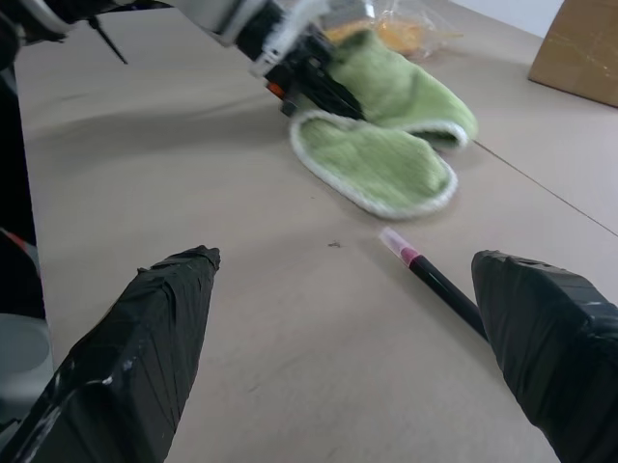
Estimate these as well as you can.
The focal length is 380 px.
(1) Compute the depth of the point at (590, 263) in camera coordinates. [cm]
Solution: I'd say 25.8 centimeters.
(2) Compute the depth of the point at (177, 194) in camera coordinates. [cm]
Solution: I'd say 27.8 centimeters.
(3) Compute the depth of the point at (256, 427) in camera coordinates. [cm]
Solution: I'd say 16.9 centimeters.
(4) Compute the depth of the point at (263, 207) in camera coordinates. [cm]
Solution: I'd say 27.5 centimeters.
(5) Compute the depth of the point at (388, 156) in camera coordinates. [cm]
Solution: I'd say 30.1 centimeters.
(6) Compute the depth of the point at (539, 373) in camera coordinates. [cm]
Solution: I'd say 7.1 centimeters.
